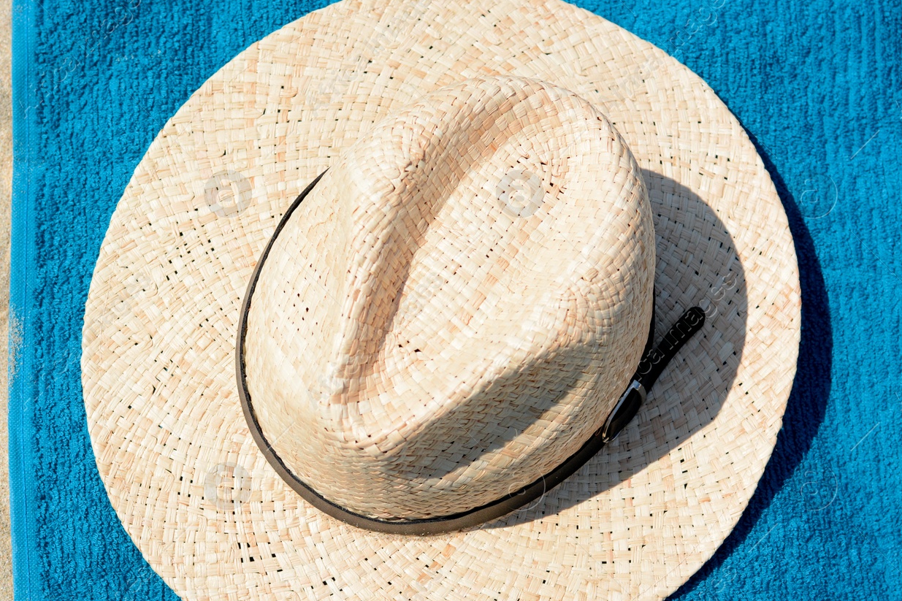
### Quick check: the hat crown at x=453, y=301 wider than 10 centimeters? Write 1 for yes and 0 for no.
1

